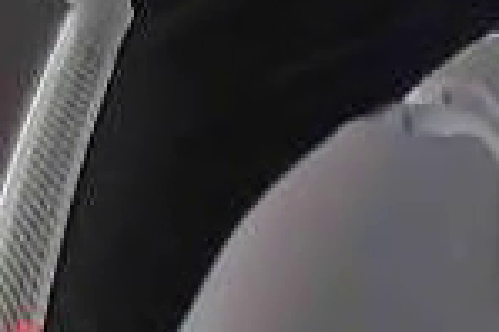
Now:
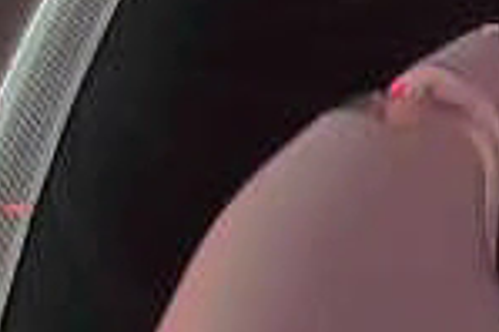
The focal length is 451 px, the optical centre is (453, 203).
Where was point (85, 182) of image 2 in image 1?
[89, 288]
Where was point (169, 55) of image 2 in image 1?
[155, 147]
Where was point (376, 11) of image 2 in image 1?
[348, 61]
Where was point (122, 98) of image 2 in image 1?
[115, 199]
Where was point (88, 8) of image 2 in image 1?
[72, 118]
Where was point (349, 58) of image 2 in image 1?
[328, 112]
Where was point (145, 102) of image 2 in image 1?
[138, 198]
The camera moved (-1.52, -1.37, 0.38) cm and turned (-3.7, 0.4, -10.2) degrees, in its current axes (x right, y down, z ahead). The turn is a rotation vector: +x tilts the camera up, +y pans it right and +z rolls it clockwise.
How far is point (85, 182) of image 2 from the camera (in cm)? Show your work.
Match in image 1: (89, 288)
Lens distortion: too large to triangulate
Depth ~ 102.2 cm
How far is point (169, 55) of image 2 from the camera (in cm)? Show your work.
Match in image 1: (155, 147)
Lens distortion: too large to triangulate
Depth ~ 104.7 cm
